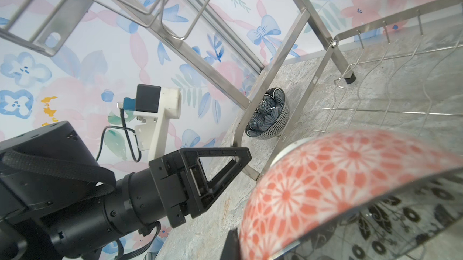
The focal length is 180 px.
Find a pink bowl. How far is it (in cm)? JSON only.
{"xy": [322, 193], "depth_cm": 5.3}
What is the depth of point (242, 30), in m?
0.58
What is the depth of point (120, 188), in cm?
18.6
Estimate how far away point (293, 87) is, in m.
0.45
